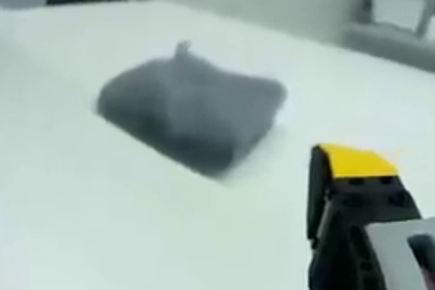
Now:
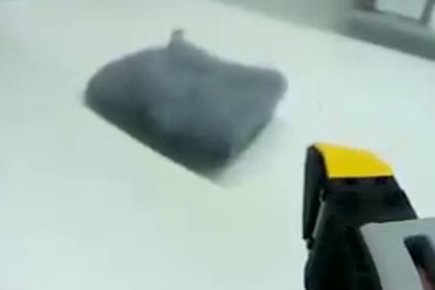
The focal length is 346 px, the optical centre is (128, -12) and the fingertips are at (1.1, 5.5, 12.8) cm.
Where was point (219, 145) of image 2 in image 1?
[223, 151]
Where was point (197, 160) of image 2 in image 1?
[202, 165]
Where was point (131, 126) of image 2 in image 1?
[140, 132]
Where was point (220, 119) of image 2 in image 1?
[224, 126]
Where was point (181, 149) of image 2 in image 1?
[187, 154]
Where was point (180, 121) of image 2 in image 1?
[186, 128]
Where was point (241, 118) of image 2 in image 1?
[244, 125]
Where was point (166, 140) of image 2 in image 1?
[174, 146]
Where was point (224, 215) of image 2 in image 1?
[226, 218]
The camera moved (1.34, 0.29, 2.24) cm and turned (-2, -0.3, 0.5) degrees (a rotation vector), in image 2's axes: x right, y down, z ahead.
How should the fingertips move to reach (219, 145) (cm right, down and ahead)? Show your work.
In image 1: (223, 151)
Lens distortion: too large to triangulate
Depth by eye: about 28.6 cm
Right of the camera: about 8.4 cm
Down from the camera: about 14.3 cm
Offset = (right, down, depth) - fingertips = (8.4, 14.3, 28.6) - (1.1, 5.5, 12.8) = (7.3, 8.8, 15.8) cm
Between the fingers? no
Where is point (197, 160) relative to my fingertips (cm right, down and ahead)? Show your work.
In image 1: (202, 165)
Lens distortion: too large to triangulate
Depth by eye: about 29.6 cm
Right of the camera: about 6.6 cm
Down from the camera: about 16.3 cm
Offset = (right, down, depth) - fingertips = (6.6, 16.3, 29.6) - (1.1, 5.5, 12.8) = (5.5, 10.8, 16.8) cm
Between the fingers? no
